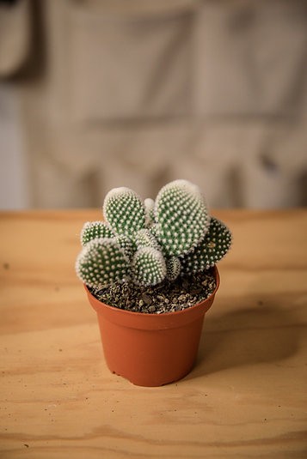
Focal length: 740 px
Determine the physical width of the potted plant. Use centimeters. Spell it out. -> Nine centimetres
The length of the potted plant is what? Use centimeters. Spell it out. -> Thirteen centimetres
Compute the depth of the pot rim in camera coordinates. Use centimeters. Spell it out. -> Forty-six centimetres
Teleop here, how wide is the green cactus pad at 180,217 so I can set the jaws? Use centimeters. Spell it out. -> Three centimetres
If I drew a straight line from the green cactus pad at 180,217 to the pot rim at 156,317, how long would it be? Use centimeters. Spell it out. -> Seven centimetres
